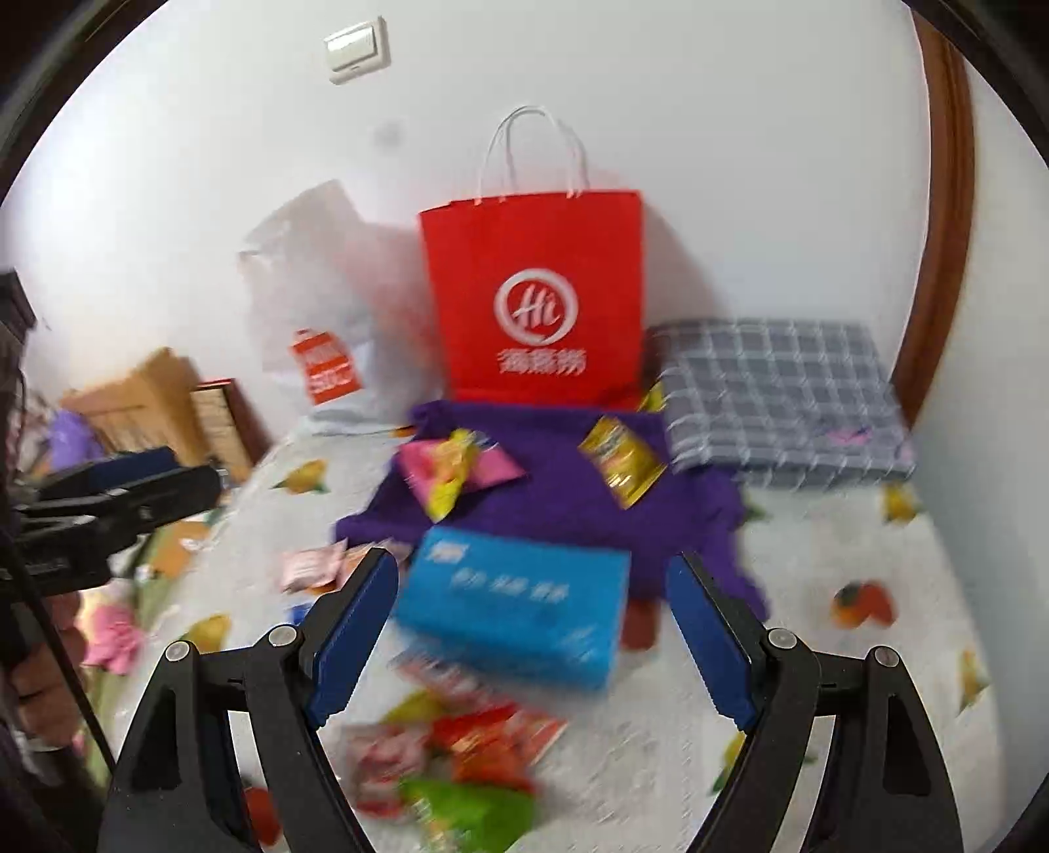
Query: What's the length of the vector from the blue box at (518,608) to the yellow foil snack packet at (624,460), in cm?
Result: Around 19.1 cm
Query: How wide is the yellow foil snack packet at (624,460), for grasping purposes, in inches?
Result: Around 2.0 in
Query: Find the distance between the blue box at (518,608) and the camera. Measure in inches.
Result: Around 9.6 in
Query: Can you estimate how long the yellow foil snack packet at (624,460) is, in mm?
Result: Around 82 mm
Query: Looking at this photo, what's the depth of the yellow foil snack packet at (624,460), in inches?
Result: Around 15.0 in
